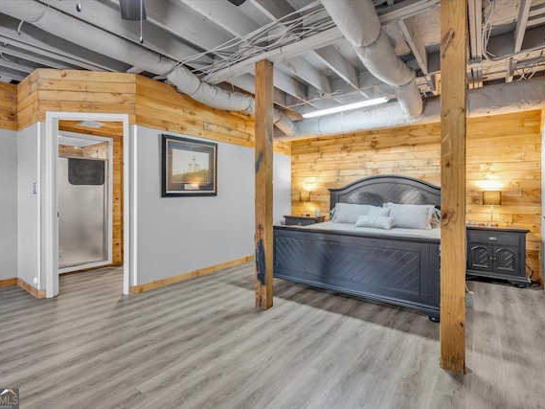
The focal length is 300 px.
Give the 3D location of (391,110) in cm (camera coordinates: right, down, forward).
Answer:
(184, -146, 466)

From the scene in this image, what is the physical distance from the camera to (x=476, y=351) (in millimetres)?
2437

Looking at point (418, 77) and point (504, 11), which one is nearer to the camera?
point (504, 11)

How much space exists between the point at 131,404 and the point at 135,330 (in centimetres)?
103

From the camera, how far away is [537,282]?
167 inches

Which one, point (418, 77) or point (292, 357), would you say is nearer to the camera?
point (292, 357)

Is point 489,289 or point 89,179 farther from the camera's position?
point 89,179

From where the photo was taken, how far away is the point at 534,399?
6.09ft

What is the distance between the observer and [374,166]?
5.75 m

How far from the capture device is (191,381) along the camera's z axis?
200 cm

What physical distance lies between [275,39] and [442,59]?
1.60 meters

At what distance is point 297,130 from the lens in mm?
5613

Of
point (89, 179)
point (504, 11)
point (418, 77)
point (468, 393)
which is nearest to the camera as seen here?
point (468, 393)

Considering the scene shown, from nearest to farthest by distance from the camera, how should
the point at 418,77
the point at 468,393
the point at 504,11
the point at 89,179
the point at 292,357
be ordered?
the point at 468,393 → the point at 292,357 → the point at 504,11 → the point at 418,77 → the point at 89,179

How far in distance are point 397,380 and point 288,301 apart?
161cm

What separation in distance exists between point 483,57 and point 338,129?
2219 mm

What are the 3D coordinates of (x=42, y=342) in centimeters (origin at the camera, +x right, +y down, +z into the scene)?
(-196, 117, 246)

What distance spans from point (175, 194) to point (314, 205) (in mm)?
3353

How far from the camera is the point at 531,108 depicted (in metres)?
3.79

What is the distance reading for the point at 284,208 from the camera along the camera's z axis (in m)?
6.75

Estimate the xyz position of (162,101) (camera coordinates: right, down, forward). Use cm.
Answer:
(-150, -140, 397)

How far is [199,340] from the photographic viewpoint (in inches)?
101

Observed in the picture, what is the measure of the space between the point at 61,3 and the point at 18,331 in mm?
2872
